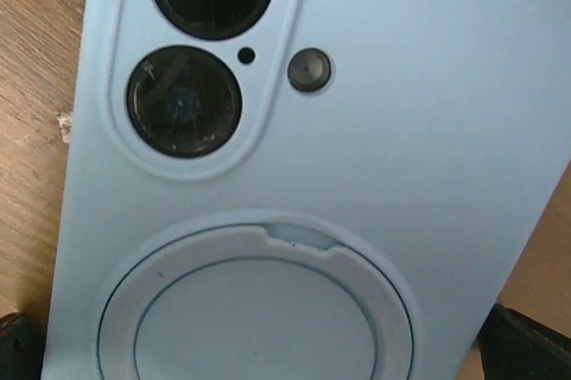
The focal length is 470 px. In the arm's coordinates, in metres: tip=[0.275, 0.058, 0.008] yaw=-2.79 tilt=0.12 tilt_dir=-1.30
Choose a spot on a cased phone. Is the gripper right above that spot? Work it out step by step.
Cased phone: pixel (342, 89)
Going straight down, the gripper lands at: (260, 337)
Offset right in the image ≈ 0.013 m
Offset up in the image ≈ 0.052 m
Image right, in the arm's axes = (cos(yaw), sin(yaw)) = (cos(-2.79), sin(-2.79)) = (-0.939, -0.344)
Image up, in the arm's axes = (-sin(yaw), cos(yaw)) = (0.344, -0.939)
Move = offset right × image right + offset up × image up = 0.013 × (-0.939, -0.344) + 0.052 × (0.344, -0.939) = (0.006, -0.053) m
New position = tip + move = (0.275, 0.058) + (0.006, -0.053) = (0.281, 0.005) m
Distance to move = √(0.006² + (-0.053)²) = 0.053 m
Lined up (within 0.02 m)? 0.053 ≥ 0.02, so no
